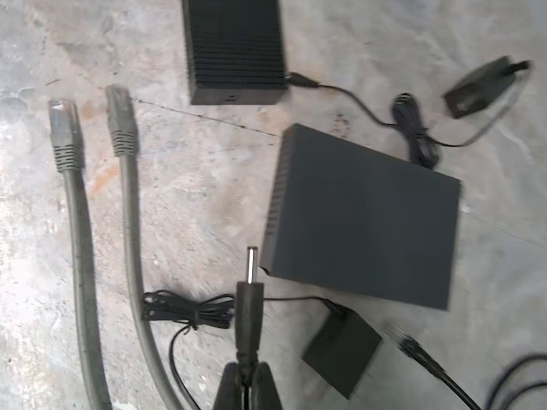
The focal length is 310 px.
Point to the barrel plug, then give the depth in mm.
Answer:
(250, 298), 84 mm

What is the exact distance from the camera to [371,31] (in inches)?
11.15

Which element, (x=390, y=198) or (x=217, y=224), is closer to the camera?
(x=217, y=224)

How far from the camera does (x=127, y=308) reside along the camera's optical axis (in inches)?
7.76

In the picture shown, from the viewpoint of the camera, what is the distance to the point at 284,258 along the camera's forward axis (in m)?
0.21

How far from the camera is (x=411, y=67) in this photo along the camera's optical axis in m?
0.30

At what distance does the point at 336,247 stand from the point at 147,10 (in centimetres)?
20.6

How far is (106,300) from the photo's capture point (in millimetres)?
193

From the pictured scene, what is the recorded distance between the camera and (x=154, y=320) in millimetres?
202

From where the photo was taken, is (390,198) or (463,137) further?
(463,137)

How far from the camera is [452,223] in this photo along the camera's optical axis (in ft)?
0.89

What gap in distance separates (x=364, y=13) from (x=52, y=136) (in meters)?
0.27

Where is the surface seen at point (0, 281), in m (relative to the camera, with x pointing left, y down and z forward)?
(0.162, 0.043, 0.172)

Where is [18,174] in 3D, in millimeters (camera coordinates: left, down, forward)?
(156, -18, 177)

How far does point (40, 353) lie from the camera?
0.18m

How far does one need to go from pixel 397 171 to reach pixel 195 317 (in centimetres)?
18.2

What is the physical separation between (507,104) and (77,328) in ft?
1.41
